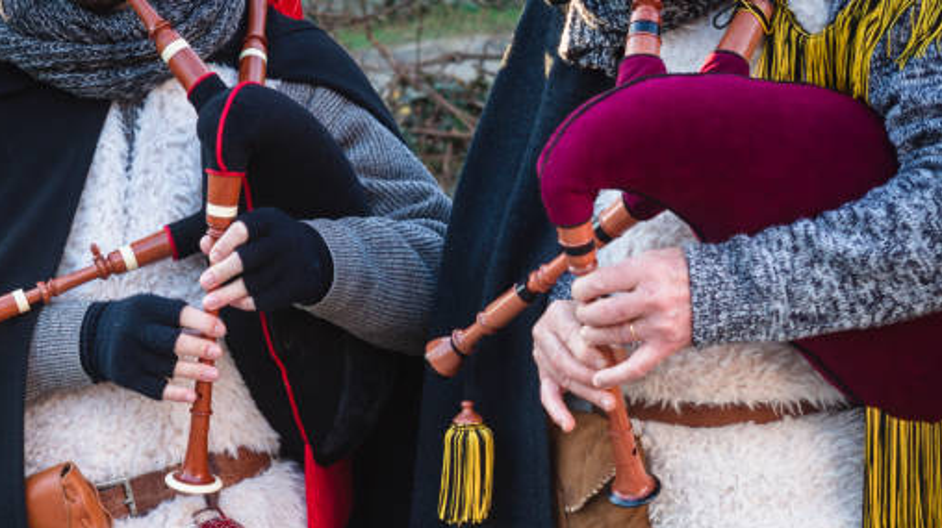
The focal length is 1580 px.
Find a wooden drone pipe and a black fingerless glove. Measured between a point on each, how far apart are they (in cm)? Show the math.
Wooden drone pipe: pixel (21, 301), depth ≈ 177.9 cm
Black fingerless glove: pixel (132, 341), depth ≈ 176.1 cm
Difference across the image ≈ 13.7 cm
Depth difference = 177.9 − 176.1 = 1.8 cm
Distance = √(difference across the image² + depth difference²) = √(13.7² + 1.8²) = 13.8 cm
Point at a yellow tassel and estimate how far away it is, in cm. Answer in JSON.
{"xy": [466, 469], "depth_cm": 174.2}
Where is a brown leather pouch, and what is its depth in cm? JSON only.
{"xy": [590, 499], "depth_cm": 170.5}
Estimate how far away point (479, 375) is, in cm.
182.8
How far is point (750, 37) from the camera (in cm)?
155.2
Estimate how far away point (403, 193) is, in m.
1.938
